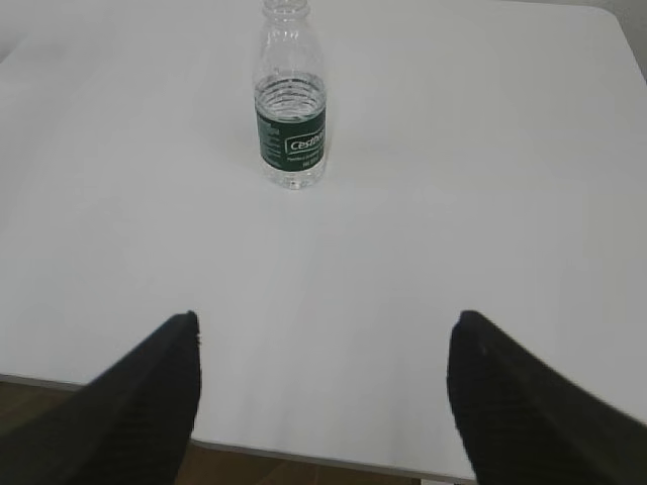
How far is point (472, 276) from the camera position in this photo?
1.298 feet

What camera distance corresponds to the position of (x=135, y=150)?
48.3 cm

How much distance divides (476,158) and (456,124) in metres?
0.05

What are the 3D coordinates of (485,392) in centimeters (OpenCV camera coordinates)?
(3.0, 3.2, 9.5)

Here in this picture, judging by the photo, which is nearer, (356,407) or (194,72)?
(356,407)

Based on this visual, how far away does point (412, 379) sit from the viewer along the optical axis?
0.34 meters

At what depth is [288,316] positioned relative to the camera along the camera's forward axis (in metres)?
0.37

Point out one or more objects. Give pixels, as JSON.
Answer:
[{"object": "Yibao mineral water", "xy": [290, 100]}]

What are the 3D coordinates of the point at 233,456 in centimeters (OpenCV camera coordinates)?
(-6.0, 14.8, 31.9)

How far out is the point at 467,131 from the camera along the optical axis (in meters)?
0.51

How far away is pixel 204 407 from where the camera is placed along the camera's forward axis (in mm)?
329

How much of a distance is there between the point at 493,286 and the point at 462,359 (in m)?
0.30

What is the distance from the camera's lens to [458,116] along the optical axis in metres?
0.52

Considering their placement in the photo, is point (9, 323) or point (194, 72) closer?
point (9, 323)

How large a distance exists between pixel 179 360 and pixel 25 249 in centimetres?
37.6

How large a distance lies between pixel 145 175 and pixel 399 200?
0.775 feet

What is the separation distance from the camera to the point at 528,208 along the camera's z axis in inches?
17.35

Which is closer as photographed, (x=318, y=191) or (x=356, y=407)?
(x=356, y=407)
